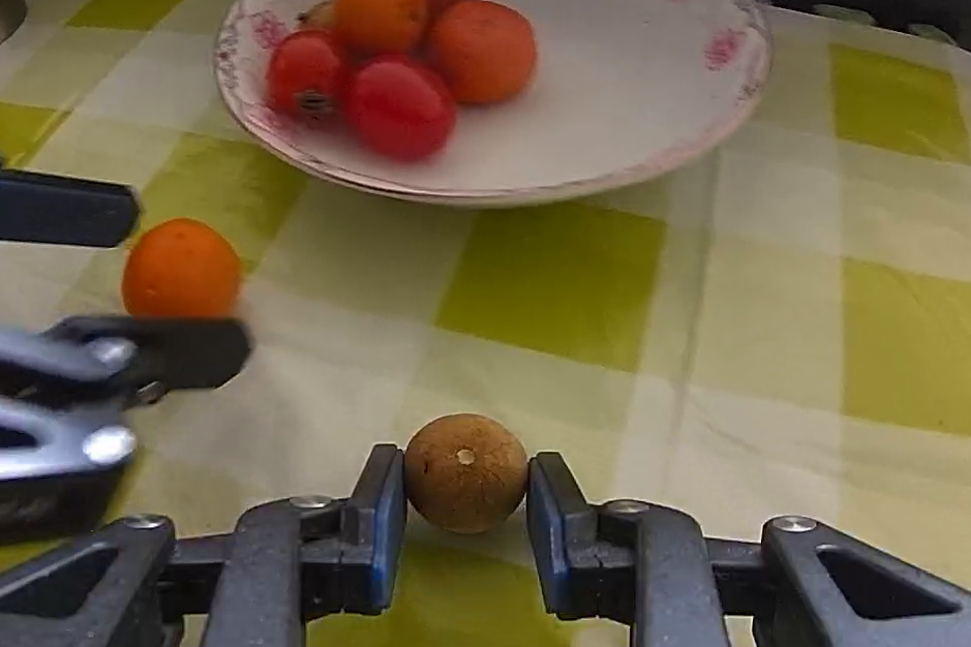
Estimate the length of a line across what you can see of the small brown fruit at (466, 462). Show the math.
Actual size ≈ 2.2 cm
Opposite edges: (466, 413), (466, 533)
Size in pixels = 533 - 413 = 120 px
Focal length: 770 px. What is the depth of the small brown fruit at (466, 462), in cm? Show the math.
Distance = focal length × actual size / size in pixels = 770 × 2.2 / 120 = 14.1 cm
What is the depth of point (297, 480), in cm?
17.8
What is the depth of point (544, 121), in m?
0.247
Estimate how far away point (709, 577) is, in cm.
7.8
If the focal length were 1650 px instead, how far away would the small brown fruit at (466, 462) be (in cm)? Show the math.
Distance = focal length × actual size / size in pixels = 1650 × 2.2 / 120 = 30.3 cm
